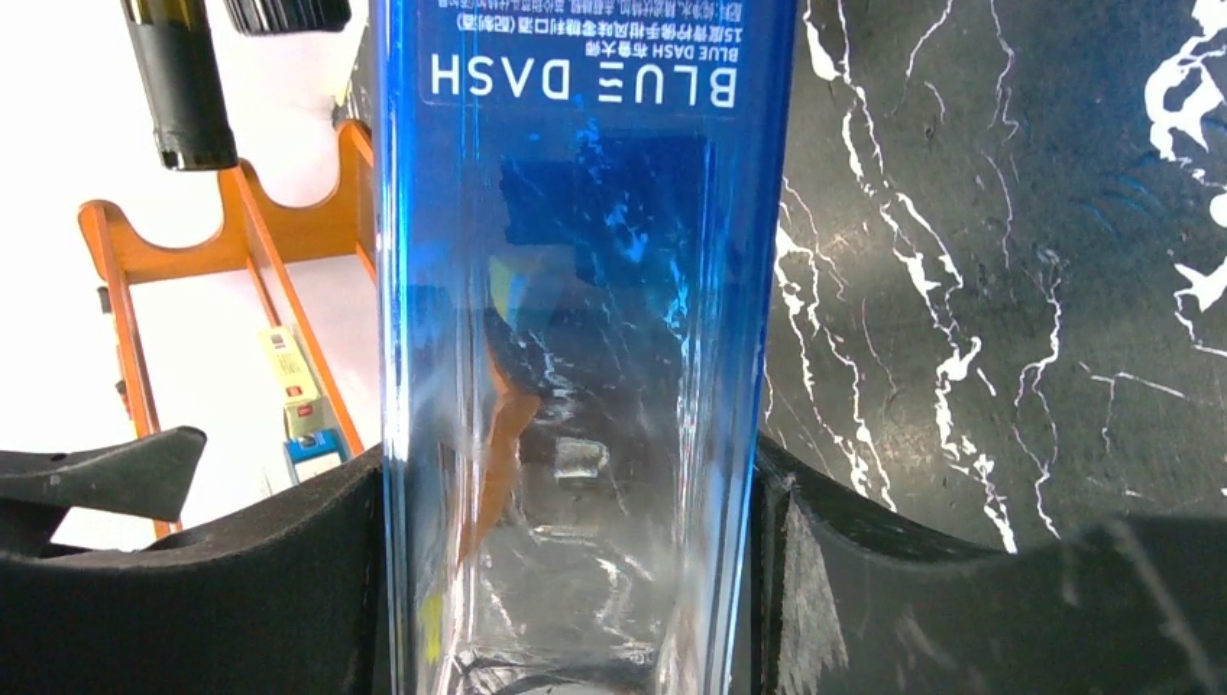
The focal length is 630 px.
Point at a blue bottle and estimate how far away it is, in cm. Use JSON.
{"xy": [580, 123], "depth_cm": 8.6}
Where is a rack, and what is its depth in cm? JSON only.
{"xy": [308, 232], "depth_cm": 82.0}
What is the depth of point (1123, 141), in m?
0.187
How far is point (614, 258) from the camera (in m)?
0.091
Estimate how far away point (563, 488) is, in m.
0.097
